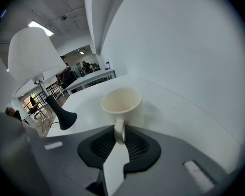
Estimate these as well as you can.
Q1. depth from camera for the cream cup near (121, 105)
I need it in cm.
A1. 15.6 cm

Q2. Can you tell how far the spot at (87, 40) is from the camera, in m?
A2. 2.189 m

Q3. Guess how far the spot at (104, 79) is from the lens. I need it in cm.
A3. 319.1 cm

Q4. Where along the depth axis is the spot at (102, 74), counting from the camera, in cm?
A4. 103.7 cm

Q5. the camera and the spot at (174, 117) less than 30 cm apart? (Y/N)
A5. Y

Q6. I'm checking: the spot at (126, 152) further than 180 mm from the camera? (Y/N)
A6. N

